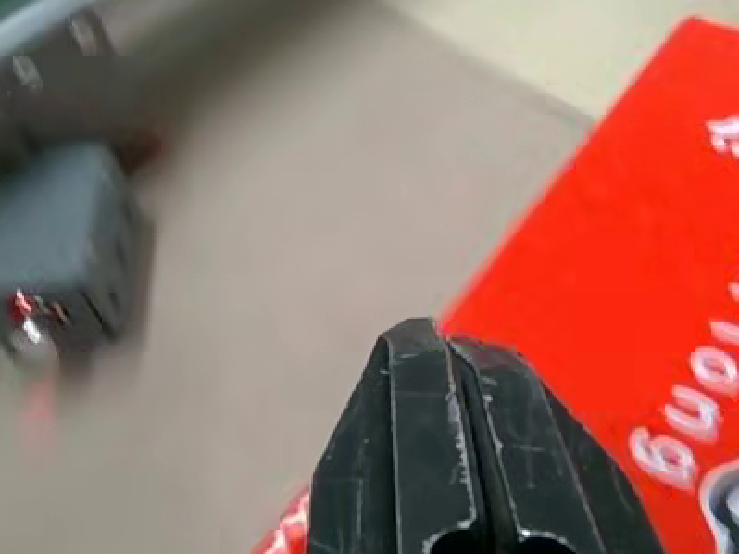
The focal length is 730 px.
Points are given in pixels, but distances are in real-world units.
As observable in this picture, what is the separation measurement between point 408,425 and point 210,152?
0.234 m

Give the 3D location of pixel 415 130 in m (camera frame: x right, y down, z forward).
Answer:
(0.018, -0.055, 0.281)

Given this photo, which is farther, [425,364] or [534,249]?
[534,249]

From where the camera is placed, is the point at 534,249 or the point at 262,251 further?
the point at 262,251

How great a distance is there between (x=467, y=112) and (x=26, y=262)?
165 mm

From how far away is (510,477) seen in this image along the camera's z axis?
0.065 meters

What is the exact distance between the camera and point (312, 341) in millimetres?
221

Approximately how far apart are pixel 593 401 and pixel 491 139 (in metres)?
0.170

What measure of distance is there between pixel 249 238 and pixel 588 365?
158mm

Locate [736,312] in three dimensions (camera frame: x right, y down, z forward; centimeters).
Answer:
(6.1, 0.6, 11.8)

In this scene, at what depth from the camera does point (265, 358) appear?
0.220 m

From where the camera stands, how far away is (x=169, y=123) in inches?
11.83

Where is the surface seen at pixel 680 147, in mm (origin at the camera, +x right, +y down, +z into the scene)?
(62, -26, 144)

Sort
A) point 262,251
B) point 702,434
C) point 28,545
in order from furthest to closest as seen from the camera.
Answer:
1. point 262,251
2. point 28,545
3. point 702,434

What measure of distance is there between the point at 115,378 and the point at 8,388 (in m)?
0.034

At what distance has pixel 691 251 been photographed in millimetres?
127

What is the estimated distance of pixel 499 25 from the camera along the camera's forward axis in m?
0.321

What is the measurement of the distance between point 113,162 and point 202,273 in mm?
48

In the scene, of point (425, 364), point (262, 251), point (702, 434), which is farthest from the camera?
point (262, 251)

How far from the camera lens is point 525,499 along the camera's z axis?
63mm

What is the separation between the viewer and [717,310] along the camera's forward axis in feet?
0.390

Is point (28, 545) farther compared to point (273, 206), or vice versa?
point (273, 206)

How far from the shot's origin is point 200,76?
0.320 meters
